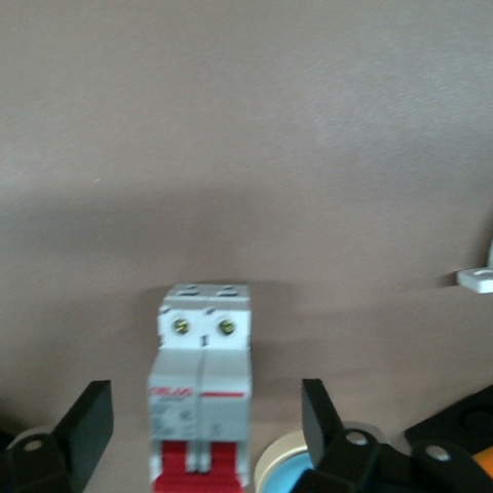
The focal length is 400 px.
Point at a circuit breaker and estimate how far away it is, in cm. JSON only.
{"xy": [201, 401], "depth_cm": 13.8}
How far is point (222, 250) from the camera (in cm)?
19.4
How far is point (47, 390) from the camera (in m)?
0.212
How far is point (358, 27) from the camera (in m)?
0.172
